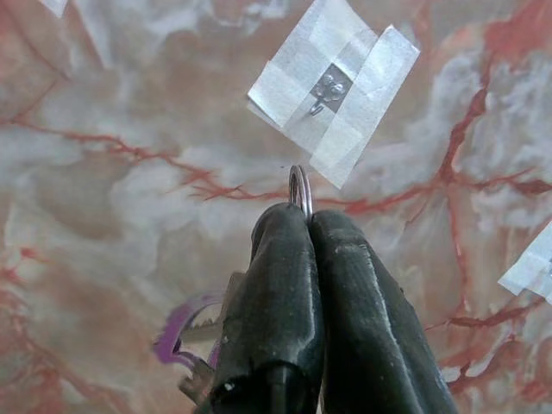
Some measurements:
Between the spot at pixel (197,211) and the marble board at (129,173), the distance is 53 mm.
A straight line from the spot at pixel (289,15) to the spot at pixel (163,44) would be 81 mm long.
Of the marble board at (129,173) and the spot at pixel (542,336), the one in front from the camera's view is the marble board at (129,173).
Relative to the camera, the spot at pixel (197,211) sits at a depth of 254 mm.
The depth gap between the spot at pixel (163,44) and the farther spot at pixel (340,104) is 41 mm.
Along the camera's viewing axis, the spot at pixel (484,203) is 321 mm out.
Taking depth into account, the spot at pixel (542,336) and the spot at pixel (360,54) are 370 mm apart.
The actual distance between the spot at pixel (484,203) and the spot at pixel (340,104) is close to 179 mm.
